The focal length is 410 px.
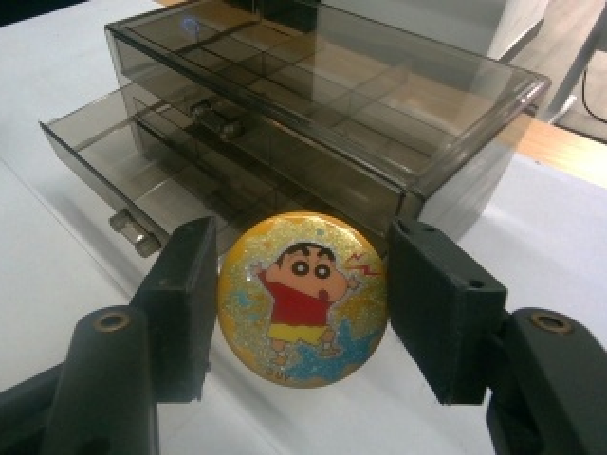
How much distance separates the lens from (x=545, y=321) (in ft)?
0.23

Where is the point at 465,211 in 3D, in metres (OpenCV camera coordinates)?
(0.092, -0.009, 0.244)

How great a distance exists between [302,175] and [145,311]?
0.14 m

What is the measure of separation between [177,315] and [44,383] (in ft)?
0.07

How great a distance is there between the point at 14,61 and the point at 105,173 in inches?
10.07

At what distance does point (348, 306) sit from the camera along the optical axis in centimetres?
8.6

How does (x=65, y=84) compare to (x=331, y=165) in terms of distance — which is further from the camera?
(x=65, y=84)

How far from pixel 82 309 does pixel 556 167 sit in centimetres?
38.5

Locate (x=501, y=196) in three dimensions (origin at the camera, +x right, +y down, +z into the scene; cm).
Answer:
(14.4, -2.3, 31.5)

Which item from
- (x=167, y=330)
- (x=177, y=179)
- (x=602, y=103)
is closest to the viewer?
(x=167, y=330)

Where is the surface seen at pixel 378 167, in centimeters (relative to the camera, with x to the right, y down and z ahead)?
(2.9, -2.3, 16.5)

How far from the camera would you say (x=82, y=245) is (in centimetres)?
26.2

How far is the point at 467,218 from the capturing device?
0.859 ft

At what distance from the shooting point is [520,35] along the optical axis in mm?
1818

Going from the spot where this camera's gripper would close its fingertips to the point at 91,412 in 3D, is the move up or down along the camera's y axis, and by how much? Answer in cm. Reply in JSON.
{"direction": "down", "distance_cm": 1.6}

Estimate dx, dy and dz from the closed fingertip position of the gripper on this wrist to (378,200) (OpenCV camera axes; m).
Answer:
(0.031, -0.018, 0.059)

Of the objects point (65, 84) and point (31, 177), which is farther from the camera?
point (65, 84)

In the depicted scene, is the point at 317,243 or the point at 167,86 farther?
the point at 167,86

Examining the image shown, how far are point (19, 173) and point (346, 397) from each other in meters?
0.29

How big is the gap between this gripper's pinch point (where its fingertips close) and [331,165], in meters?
0.08

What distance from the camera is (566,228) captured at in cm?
29.5

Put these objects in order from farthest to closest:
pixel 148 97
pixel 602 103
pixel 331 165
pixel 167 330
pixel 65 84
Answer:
1. pixel 602 103
2. pixel 65 84
3. pixel 148 97
4. pixel 331 165
5. pixel 167 330

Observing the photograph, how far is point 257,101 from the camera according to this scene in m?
0.20

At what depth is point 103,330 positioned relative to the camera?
62 millimetres

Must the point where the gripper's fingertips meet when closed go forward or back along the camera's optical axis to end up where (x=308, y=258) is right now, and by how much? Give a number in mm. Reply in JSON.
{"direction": "back", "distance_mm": 26}

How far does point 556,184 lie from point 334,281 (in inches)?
12.02

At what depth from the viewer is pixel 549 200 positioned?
1.031 ft
